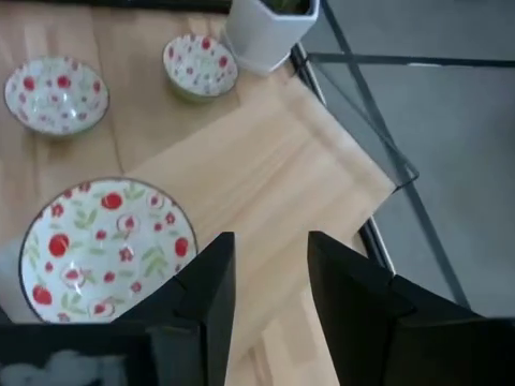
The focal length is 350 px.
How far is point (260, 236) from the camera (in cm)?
35.8
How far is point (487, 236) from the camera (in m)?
1.925
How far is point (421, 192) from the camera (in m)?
1.896
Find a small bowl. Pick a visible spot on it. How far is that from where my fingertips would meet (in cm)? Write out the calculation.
Where the fingertips would meet: pixel (280, 251), depth ≈ 10.9 cm
Small bowl: pixel (201, 69), depth ≈ 58.4 cm
Forward = object depth − fingertip depth = 58.4 − 10.9 = 47.5 cm
Right of the fingertips ≈ -8.6 cm
Down from the fingertips ≈ -22.5 cm
Distance = √(forward² + right² + down²) = √(47.5² + (-8.6)² + (-22.5)²) = 53.3 cm
